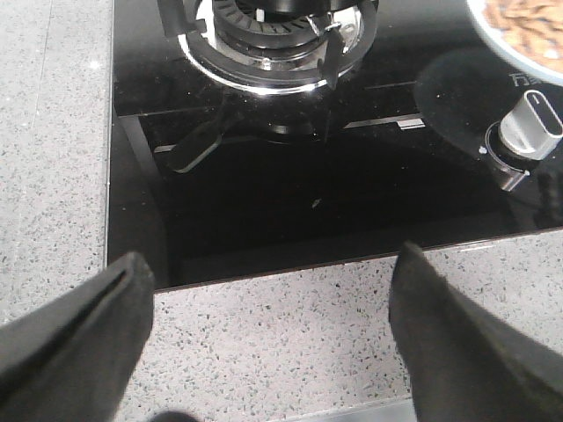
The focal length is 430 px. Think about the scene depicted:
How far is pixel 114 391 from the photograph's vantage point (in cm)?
9.2

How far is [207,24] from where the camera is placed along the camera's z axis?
1.254 ft

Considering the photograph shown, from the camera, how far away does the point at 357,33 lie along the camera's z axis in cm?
39.6

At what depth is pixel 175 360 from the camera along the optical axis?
257mm

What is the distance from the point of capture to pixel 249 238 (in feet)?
0.97

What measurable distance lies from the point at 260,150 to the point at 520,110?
0.20 m

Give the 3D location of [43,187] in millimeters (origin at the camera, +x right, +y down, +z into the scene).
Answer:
(-174, -3, 317)

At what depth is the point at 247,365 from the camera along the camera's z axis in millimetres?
256

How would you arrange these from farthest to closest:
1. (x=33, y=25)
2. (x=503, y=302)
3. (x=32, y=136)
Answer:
(x=33, y=25), (x=32, y=136), (x=503, y=302)

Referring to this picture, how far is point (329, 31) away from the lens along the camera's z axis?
0.32 metres

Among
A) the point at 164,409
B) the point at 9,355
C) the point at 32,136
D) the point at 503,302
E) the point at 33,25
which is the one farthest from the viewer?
the point at 33,25

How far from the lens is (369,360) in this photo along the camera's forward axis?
0.26m

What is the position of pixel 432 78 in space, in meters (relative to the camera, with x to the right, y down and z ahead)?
(0.131, -0.099, 0.379)

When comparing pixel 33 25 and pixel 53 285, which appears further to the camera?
pixel 33 25

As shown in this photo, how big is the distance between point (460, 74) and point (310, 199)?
0.613 feet

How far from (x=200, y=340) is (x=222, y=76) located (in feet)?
0.70

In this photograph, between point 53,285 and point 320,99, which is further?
point 320,99

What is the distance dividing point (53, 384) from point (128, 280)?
27 millimetres

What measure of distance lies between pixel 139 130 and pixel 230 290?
0.15 meters

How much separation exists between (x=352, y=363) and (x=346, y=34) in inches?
11.14

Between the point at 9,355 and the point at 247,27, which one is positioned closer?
the point at 9,355

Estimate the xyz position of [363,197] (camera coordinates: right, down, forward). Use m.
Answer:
(0.060, 0.004, 0.315)

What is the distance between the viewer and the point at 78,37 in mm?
402
